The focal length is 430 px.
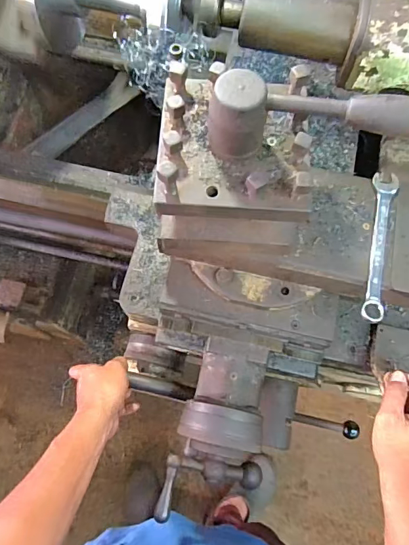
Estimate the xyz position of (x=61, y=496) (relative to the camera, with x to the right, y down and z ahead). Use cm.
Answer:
(-14.8, 23.2, 46.3)

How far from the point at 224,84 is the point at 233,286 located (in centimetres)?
25.1

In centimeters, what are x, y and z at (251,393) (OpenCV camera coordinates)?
(6.0, 15.2, 54.6)

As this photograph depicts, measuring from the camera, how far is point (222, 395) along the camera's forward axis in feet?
1.759

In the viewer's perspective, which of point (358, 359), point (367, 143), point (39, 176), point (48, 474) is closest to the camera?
point (48, 474)

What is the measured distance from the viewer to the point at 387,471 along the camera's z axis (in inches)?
17.77

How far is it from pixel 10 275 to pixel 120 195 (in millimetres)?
579

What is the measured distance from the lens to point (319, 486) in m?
1.374

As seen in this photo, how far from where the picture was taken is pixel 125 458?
4.458ft

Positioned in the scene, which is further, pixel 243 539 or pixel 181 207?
pixel 243 539

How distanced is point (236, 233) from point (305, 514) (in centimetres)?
122.7

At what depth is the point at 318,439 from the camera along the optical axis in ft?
4.535

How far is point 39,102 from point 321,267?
2.397ft

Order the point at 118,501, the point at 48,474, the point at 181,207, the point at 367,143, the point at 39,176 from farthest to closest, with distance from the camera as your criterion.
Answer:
the point at 118,501
the point at 39,176
the point at 367,143
the point at 48,474
the point at 181,207

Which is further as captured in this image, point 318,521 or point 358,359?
point 318,521

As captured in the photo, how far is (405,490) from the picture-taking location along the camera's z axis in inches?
17.25

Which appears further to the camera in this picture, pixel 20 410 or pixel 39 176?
pixel 20 410

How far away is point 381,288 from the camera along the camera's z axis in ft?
1.533

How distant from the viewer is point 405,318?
584 millimetres

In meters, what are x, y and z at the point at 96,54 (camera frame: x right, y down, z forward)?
(-0.212, -0.428, 0.825)

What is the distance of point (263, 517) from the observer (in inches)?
51.52

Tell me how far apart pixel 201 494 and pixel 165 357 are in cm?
83.6

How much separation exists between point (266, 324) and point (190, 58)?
32.4 cm
